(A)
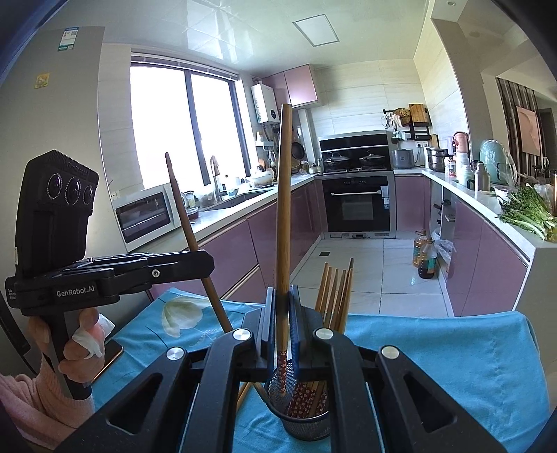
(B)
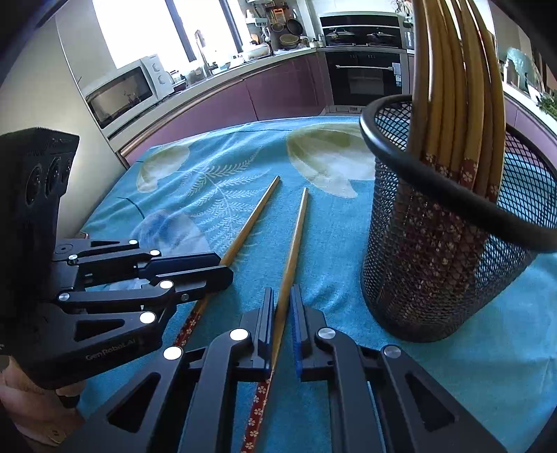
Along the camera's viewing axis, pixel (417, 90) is 6 cm out.
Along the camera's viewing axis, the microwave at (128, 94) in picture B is 52 cm out.
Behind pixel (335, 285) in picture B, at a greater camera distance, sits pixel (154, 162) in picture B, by 21 cm.
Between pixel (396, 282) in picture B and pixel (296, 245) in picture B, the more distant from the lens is pixel (296, 245) in picture B.
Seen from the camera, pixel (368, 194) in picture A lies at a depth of 213 cm.
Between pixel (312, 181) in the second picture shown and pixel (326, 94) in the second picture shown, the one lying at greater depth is pixel (326, 94) in the second picture shown.
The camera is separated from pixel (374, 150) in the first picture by 217 cm.
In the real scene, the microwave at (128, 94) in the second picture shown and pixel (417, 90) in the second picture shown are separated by 94 cm, point to point.
